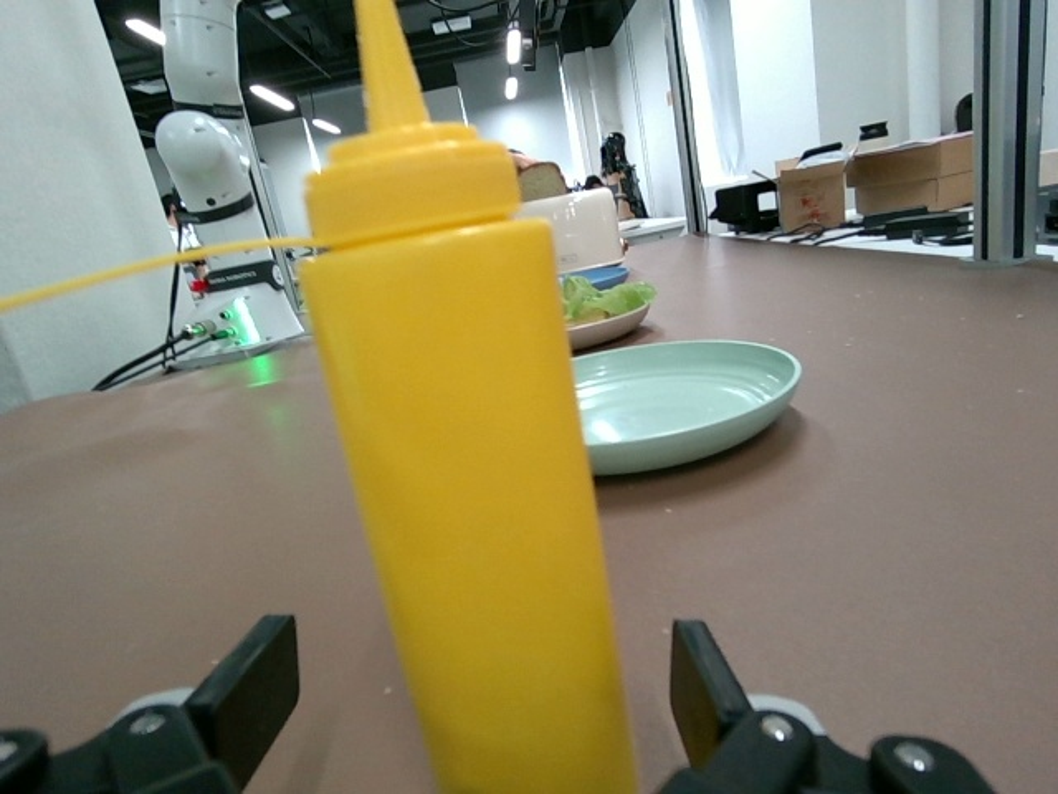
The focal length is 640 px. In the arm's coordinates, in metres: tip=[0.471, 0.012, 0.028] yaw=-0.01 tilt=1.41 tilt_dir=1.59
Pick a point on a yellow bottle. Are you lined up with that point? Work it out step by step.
Yellow bottle: at (463, 482)
Spot straight below the gripper: (518, 740)
Error right in the image ~ 0.013 m (measured parallel to the ground, though from here the point appears left of the landing spot)
Error up in the image ~ -0.051 m (measured parallel to the ground, though from here the point appears above the landing spot)
Image right, in the arm's axes = (cos(yaw), sin(yaw)) = (cos(-0.01), sin(-0.01)) = (1.000, -0.010)
Image up, in the arm's axes = (-sin(yaw), cos(yaw)) = (0.010, 1.000)
Move = error right * image right + error up * image up = 0.013 * (1.000, -0.010) + (-0.051) * (0.010, 1.000) = (0.012, -0.051) m
New position = tip + move = (0.471, 0.012) + (0.012, -0.051) = (0.483, -0.039) m
Distance to move = sqrt(0.012**2 + (-0.051)**2) = 0.052 m
Lined up (within 0.02 m)? 0.052 >= 0.02, so no
